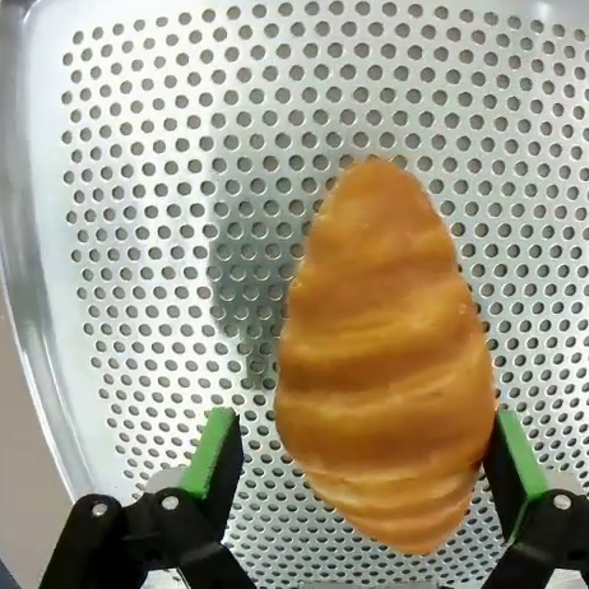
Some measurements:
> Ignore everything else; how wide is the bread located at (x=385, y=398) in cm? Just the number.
6.0
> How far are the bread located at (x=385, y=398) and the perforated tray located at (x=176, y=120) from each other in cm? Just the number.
10.6
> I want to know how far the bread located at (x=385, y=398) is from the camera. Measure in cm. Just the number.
11.7
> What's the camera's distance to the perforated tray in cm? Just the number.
13.2
